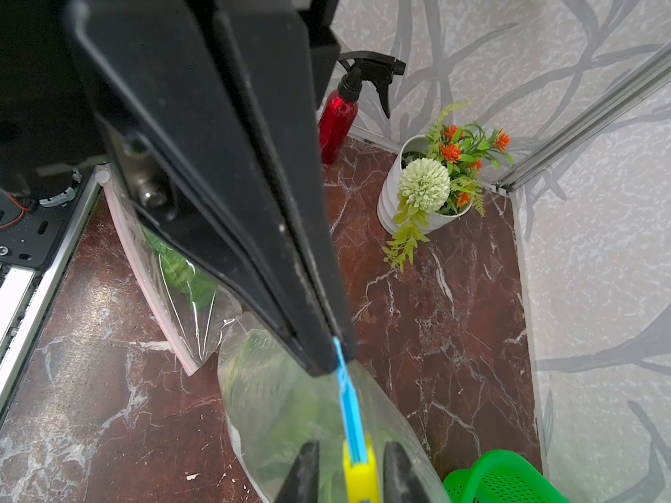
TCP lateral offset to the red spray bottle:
0.026 m right
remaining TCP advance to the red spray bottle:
0.400 m
